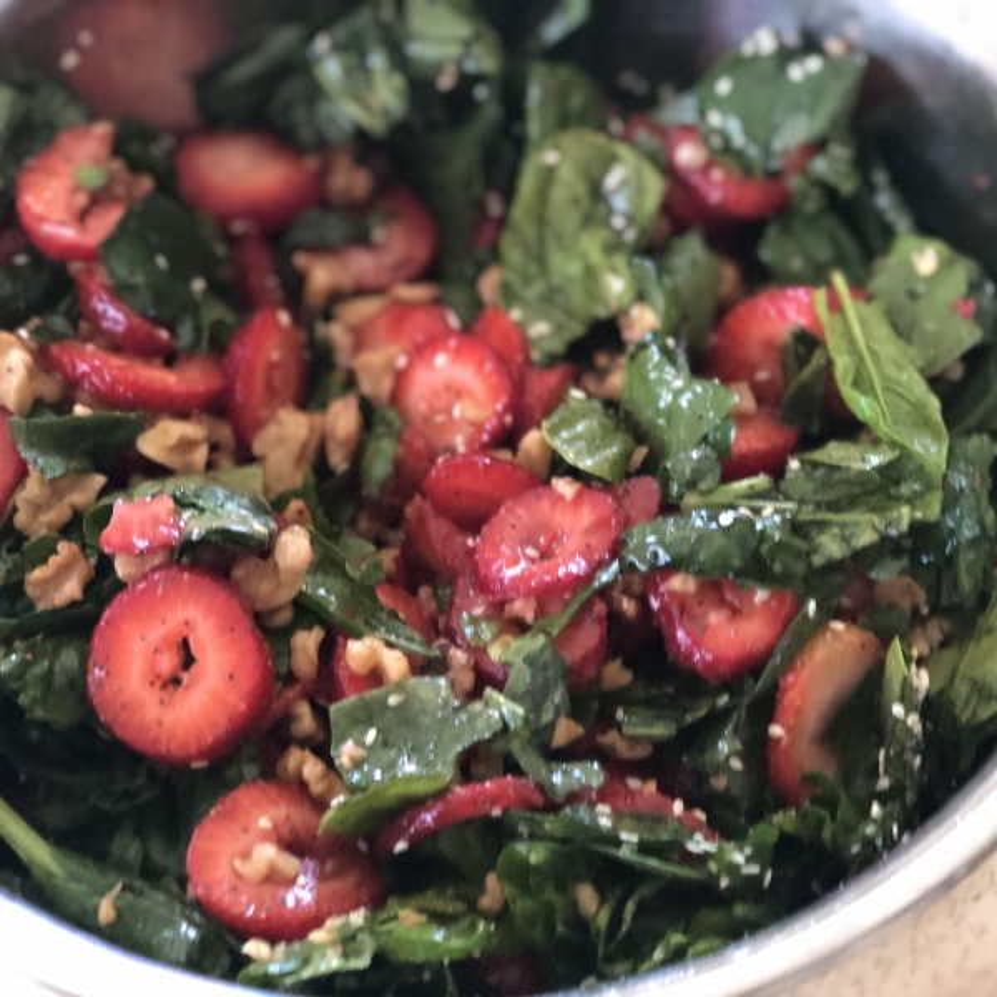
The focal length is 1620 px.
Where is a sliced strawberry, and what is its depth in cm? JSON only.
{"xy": [180, 667], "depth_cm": 25.3}
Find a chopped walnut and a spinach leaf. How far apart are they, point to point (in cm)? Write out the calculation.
Chopped walnut: pixel (288, 449), depth ≈ 29.2 cm
Spinach leaf: pixel (575, 235), depth ≈ 31.8 cm
Gap across the image ≈ 6.8 cm
Depth gap = 31.8 − 29.2 = 2.6 cm
Total distance = √(gap across the image² + depth gap²) = √(6.8² + 2.6²) = 7.3 cm
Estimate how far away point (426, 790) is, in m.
0.25
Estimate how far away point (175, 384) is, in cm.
28.5
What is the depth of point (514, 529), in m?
0.26
